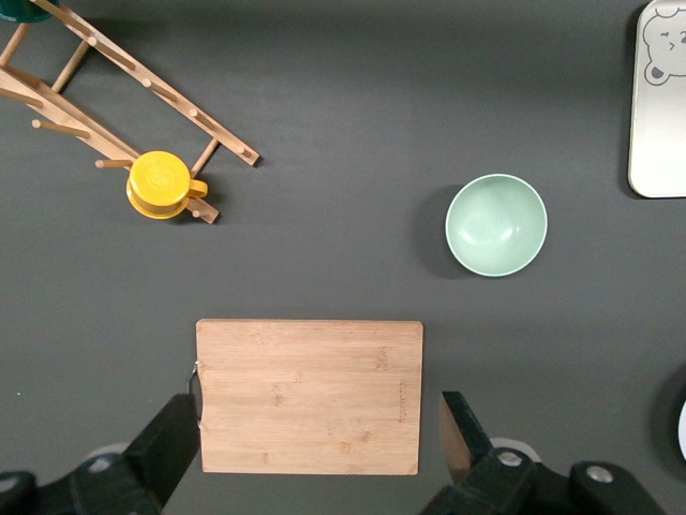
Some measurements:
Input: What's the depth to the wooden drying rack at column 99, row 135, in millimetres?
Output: 526 millimetres.
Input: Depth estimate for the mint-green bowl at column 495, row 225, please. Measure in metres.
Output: 0.588 metres.
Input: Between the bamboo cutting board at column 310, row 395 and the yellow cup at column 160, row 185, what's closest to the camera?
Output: The yellow cup.
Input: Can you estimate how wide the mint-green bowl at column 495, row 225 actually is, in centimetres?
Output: 13.4 centimetres.
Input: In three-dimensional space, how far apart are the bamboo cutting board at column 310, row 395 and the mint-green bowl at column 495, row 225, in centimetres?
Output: 36.5 centimetres.
